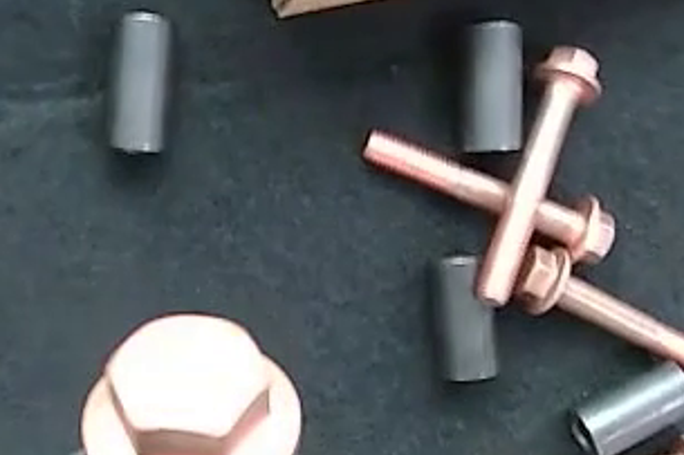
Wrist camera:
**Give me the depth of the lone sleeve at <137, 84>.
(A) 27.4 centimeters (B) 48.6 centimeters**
A

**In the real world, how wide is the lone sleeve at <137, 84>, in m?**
0.017 meters

